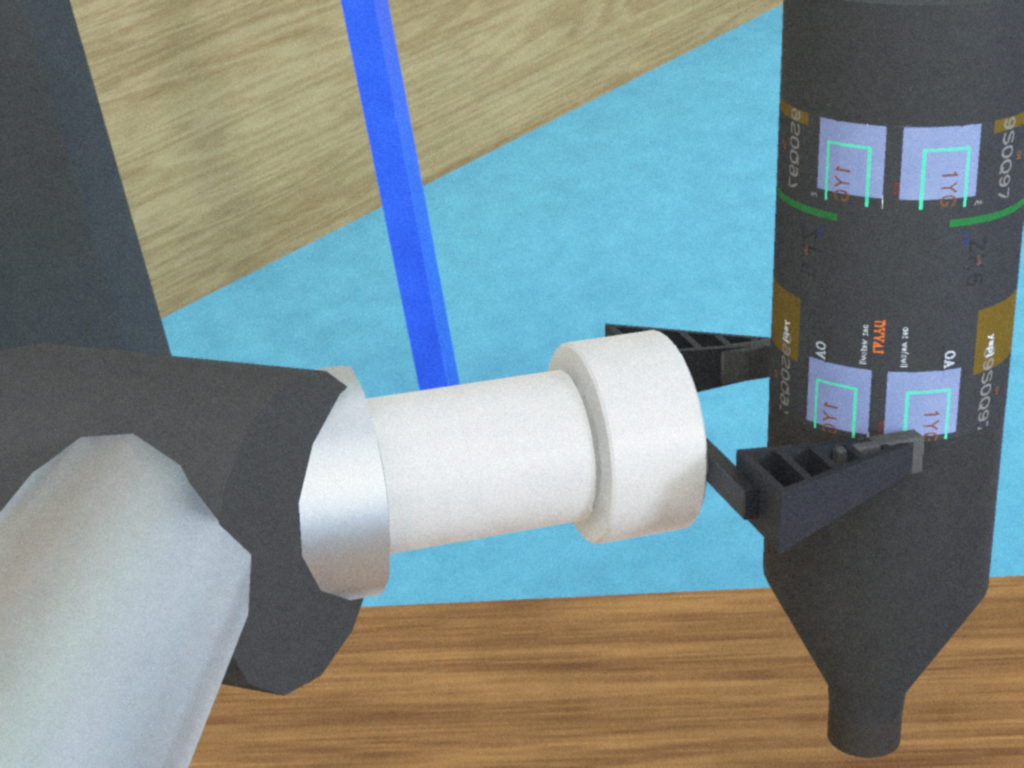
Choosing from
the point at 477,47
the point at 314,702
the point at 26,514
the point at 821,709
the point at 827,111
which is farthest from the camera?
the point at 477,47

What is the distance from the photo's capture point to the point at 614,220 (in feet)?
10.24

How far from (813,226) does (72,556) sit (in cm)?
28.6

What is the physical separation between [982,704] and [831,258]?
29.8cm

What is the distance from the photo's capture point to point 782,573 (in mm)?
667

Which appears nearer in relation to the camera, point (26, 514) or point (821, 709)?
point (26, 514)

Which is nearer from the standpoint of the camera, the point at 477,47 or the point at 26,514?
the point at 26,514

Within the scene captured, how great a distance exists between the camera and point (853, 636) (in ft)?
2.15

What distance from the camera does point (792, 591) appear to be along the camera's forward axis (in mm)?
664

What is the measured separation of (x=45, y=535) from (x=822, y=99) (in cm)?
29.4

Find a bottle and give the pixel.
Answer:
(895, 323)

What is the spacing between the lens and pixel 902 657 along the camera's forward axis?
0.67 metres

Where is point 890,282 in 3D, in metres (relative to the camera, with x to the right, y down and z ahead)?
(0.130, -0.035, 0.595)

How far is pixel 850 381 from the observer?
0.61 metres

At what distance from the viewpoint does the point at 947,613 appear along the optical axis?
0.65 m

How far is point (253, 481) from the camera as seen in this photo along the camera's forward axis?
20.83 inches

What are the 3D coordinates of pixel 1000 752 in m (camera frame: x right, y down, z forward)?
(0.219, 0.165, 0.776)

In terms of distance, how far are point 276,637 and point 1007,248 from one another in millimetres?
284
